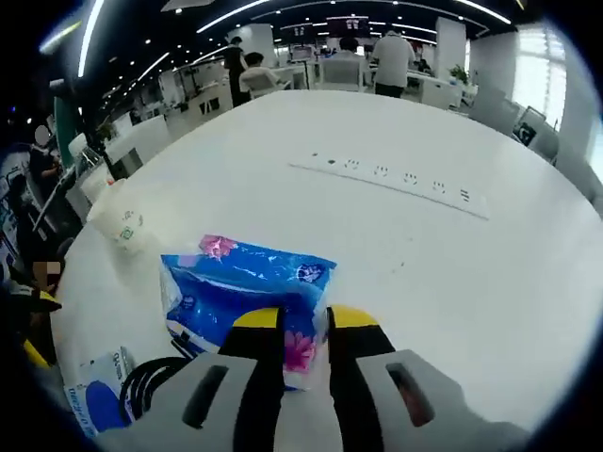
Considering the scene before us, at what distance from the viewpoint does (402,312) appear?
12.4 cm

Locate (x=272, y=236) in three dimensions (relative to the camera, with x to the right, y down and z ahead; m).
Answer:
(-0.030, 0.013, 0.188)

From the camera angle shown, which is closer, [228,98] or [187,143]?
[187,143]

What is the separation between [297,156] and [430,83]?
2639mm

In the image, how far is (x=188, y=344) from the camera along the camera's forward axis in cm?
11.0

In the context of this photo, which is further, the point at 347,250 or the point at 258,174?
the point at 258,174

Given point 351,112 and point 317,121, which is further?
point 351,112

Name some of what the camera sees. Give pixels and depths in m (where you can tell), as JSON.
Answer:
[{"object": "black cable", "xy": [152, 382]}, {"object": "tissue pack", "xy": [247, 282], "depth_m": 0.116}, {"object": "pale cup", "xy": [122, 224]}, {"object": "blue-and-white package", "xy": [100, 400]}]

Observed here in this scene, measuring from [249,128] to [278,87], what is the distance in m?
2.23

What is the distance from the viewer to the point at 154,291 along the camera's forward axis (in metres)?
0.15

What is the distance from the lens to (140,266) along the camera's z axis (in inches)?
6.89

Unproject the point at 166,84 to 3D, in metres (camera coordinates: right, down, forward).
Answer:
(-3.460, -3.499, 3.159)

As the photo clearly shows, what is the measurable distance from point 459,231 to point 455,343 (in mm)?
118

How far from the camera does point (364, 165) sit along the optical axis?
259mm

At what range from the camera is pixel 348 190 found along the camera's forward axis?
223mm

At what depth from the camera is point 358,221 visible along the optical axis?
0.19 m

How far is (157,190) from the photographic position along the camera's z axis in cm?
28.7

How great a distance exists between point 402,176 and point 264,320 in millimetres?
235
